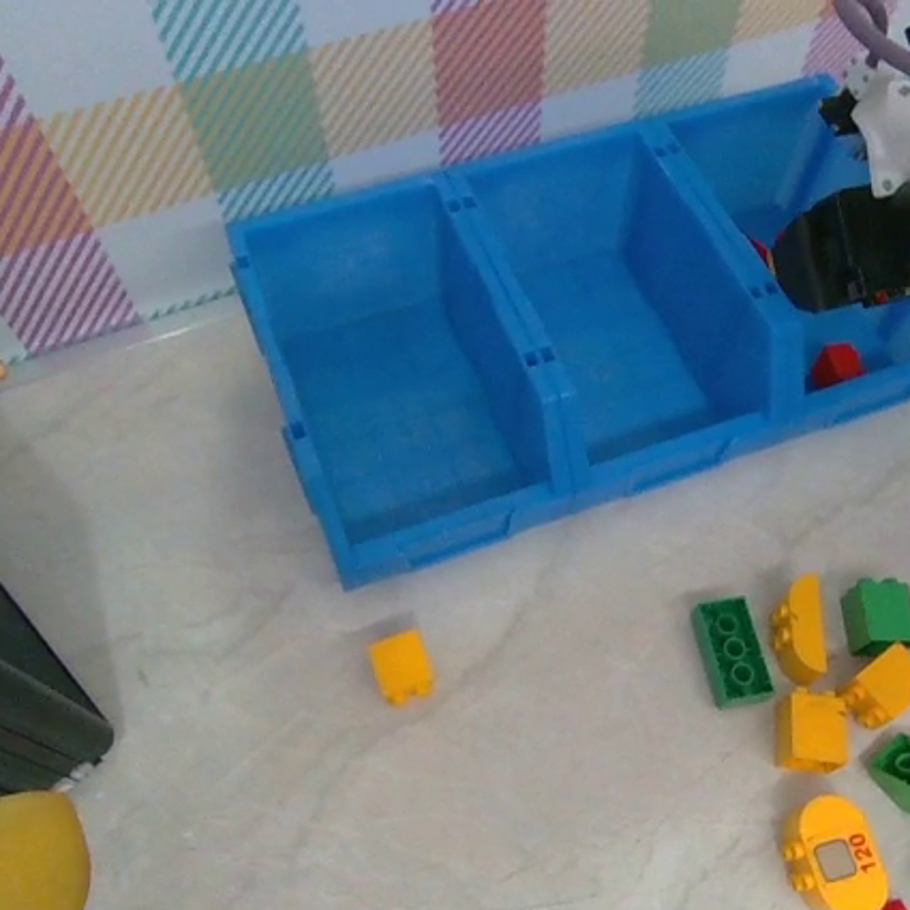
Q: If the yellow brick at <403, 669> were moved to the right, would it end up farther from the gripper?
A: no
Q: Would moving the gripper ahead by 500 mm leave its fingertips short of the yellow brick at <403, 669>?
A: no
